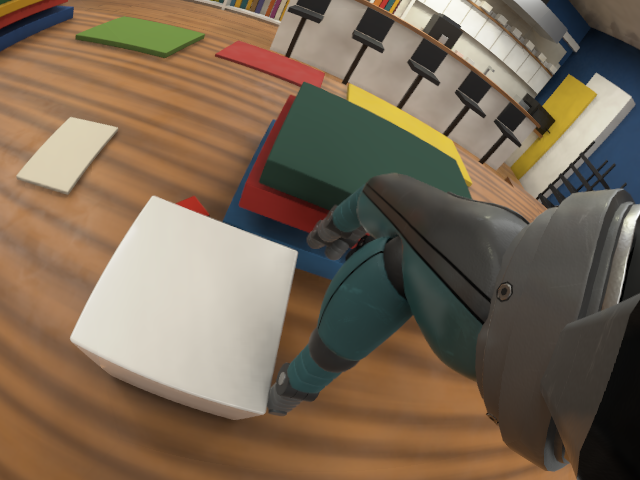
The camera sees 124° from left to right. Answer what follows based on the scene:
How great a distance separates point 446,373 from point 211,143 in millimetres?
432

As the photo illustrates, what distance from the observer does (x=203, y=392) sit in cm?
12.4

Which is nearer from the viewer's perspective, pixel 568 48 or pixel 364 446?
pixel 364 446

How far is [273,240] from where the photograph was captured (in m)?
0.285

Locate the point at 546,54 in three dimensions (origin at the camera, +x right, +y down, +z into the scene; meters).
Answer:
(4.138, -3.389, 3.504)

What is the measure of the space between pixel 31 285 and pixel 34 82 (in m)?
0.423

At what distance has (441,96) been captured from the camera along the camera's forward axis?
124.21 inches

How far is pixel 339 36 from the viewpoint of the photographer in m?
2.773

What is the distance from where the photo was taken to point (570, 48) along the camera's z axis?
3267mm

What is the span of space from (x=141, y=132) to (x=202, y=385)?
35.7 centimetres

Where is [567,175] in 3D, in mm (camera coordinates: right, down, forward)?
(3851, -1004, 3388)

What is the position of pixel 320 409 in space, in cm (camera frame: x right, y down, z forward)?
(0.0, 15.2, 23.5)

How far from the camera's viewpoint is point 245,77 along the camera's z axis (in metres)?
0.540

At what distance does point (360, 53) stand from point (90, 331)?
120.69 inches

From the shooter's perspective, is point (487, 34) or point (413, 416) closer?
point (413, 416)

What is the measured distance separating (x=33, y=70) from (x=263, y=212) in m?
0.587

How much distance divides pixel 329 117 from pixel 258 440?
329 millimetres

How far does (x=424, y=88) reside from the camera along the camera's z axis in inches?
122.74

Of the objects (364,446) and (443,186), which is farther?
(443,186)

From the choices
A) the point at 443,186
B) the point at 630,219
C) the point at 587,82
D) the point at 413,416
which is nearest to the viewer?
the point at 630,219

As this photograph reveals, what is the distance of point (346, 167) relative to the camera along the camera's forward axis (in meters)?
0.265

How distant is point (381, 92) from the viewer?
3.247m

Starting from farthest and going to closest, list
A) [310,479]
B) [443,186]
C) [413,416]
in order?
[443,186] > [413,416] > [310,479]
